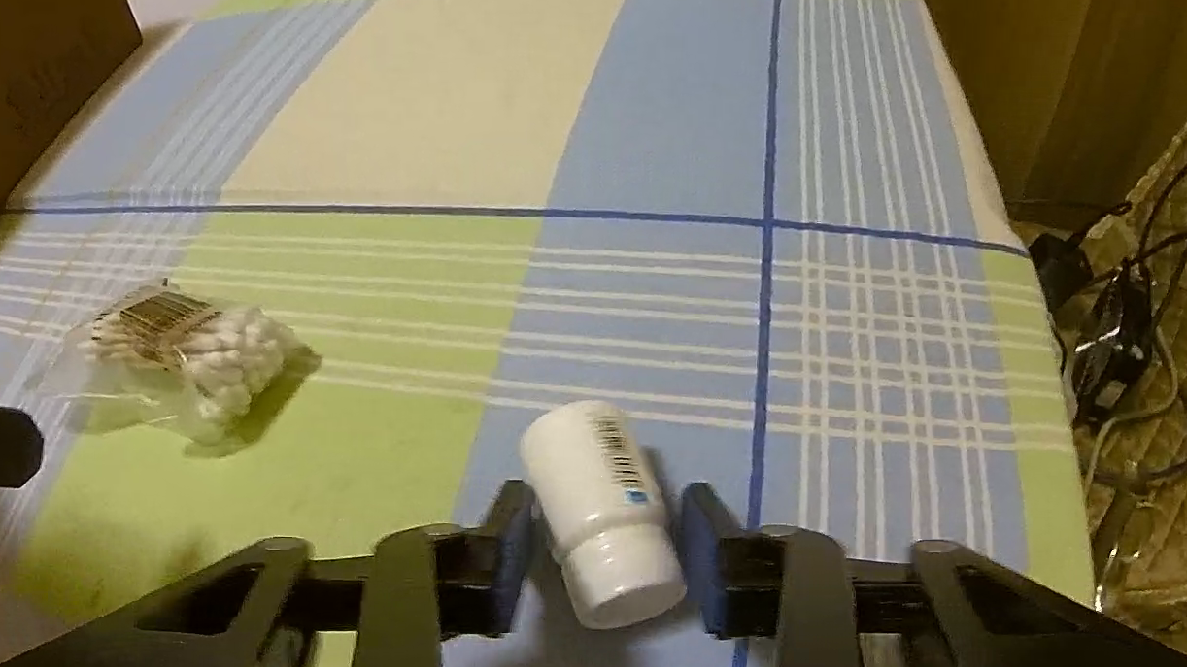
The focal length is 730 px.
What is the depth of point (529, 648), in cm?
15.4
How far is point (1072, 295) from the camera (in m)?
0.527
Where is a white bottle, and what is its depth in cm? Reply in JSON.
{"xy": [593, 483], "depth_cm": 13.4}
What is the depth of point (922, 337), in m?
0.198
